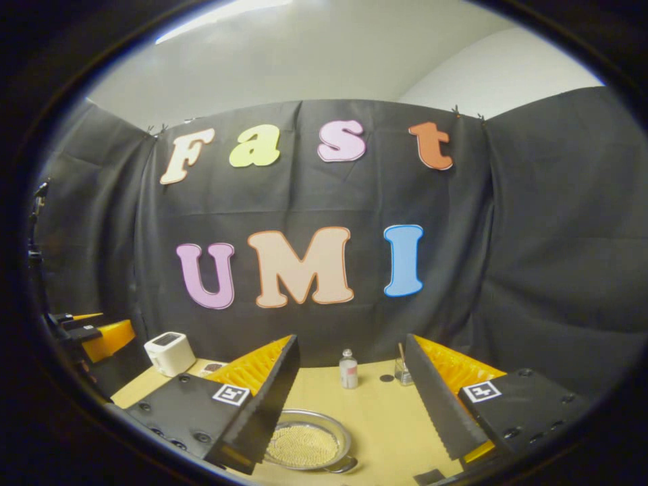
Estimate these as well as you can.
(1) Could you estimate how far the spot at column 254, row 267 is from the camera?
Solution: 789 millimetres
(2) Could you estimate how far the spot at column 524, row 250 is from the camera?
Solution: 593 millimetres
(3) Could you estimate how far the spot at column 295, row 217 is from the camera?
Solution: 805 millimetres
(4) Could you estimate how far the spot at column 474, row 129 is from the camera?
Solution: 858 millimetres
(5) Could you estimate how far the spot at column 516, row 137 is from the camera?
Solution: 622 millimetres
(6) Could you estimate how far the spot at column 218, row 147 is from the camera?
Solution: 816 millimetres
